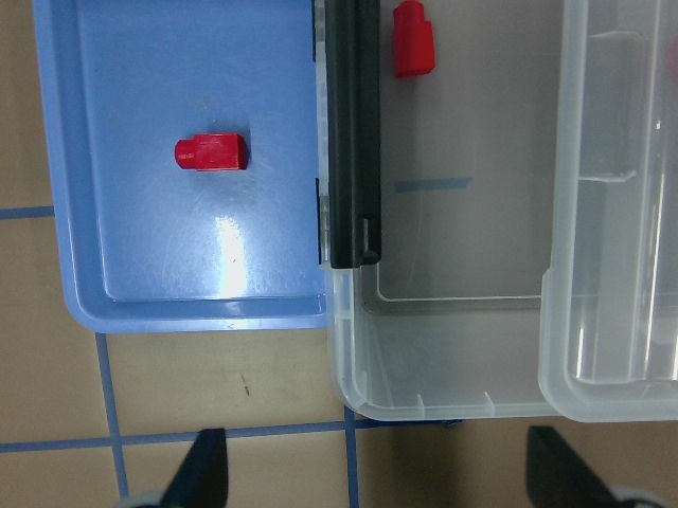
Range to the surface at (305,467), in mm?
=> ~506 mm.
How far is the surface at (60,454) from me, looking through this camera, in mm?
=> ~498 mm.
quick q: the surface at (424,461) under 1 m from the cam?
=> Yes.
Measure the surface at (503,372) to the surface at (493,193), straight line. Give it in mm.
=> ~177 mm.
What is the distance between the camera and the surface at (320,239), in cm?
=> ~30.7 cm.
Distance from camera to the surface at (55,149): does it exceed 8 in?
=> Yes.
